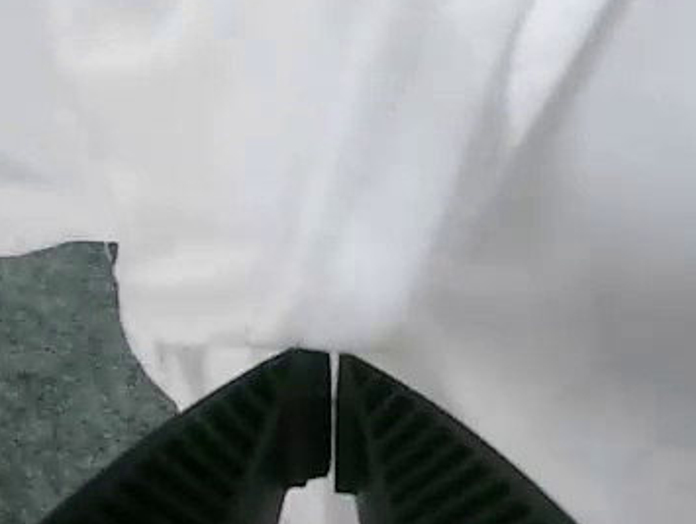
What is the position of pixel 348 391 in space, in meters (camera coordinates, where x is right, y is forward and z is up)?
(0.000, 0.123, -0.018)

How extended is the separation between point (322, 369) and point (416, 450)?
2.3 cm

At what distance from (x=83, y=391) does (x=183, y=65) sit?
8.7cm

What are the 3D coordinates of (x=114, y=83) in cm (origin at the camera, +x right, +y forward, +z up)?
(-3.4, 12.9, 2.6)

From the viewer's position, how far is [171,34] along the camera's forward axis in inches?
4.89

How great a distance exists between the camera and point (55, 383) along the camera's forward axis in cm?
18.7

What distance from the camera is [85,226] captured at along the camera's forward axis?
0.478 feet

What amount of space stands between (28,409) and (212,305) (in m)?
0.07

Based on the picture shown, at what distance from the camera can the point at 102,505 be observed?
97 mm

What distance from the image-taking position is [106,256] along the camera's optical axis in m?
0.16

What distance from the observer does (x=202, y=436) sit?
4.32 inches

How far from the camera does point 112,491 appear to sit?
9.9cm

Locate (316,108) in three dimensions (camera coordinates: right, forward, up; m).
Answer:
(-0.004, 0.126, 0.022)

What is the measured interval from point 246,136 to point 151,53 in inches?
0.69

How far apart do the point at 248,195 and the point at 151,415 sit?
0.231 ft

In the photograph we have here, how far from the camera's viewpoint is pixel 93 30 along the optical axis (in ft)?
0.41

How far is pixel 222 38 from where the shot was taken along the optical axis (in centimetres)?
12.3
